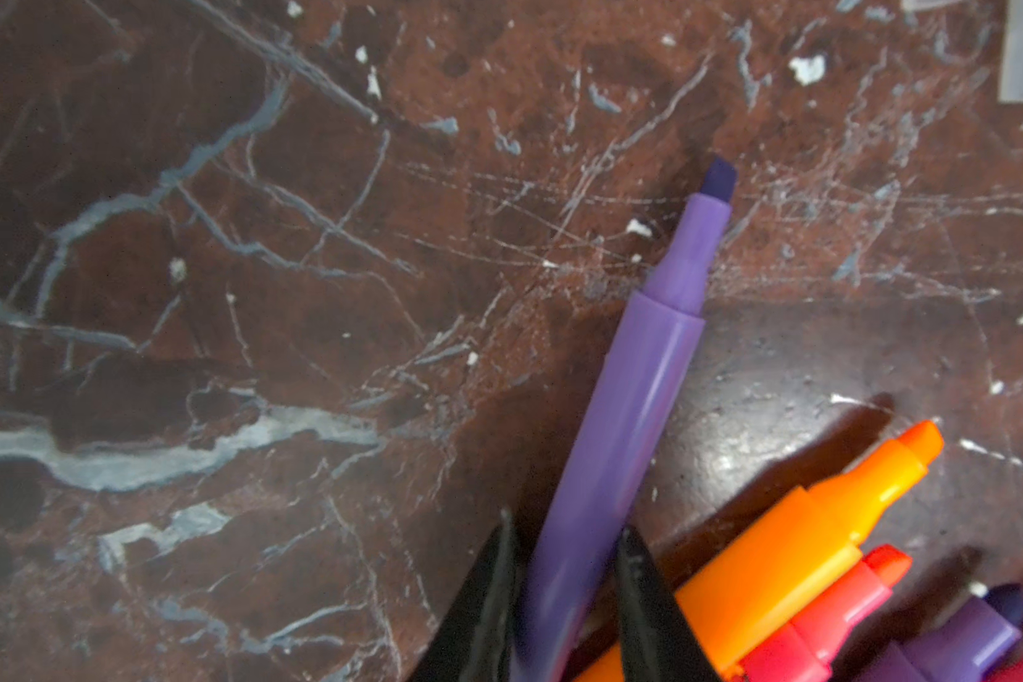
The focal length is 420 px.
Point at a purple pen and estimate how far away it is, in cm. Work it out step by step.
Position in the image: (659, 332)
Edges: (586, 410), (658, 439)
Span in pixels = sqrt((658 - 586)^2 + (439 - 410)^2) = 78 px
Physical span: about 1.5 cm
Depth = focal length * physical span / span in pixels = 420 * 1.5 / 78 = 8.1 cm
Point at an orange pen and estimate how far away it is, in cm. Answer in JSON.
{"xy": [794, 550], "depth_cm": 8.4}
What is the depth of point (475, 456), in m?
0.095
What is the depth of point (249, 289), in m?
0.092
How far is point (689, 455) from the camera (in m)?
0.093
